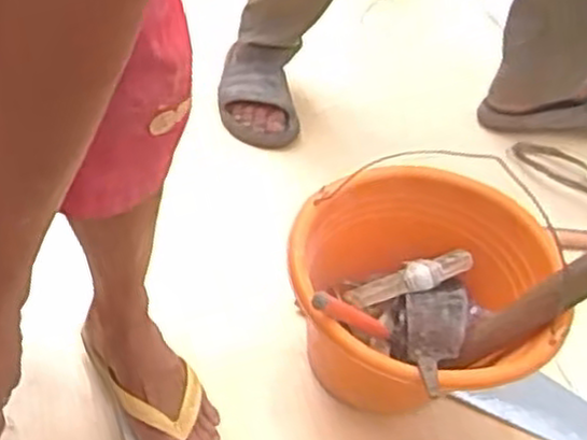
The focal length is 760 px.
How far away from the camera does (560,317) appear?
74.5cm

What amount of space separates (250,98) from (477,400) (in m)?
0.590

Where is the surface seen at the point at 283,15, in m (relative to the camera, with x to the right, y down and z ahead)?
(-0.029, -0.308, 1.263)

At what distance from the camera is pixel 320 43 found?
1704 mm

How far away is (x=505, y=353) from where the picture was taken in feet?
2.478

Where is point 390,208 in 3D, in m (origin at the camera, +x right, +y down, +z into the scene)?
(0.097, -0.008, 0.913)

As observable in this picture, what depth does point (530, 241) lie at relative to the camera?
82.2 centimetres

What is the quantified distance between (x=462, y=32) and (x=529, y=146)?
471mm

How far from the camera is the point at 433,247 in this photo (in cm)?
88.8

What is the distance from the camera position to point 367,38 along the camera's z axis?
169.1 centimetres

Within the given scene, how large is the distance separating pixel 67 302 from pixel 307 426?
0.977 ft

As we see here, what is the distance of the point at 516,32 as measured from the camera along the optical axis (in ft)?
4.085

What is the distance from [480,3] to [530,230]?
0.988 metres

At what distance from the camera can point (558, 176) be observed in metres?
1.284

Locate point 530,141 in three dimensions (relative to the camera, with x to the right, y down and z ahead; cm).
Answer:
(33.3, -10.7, 130.1)

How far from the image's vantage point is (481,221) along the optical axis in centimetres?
85.6
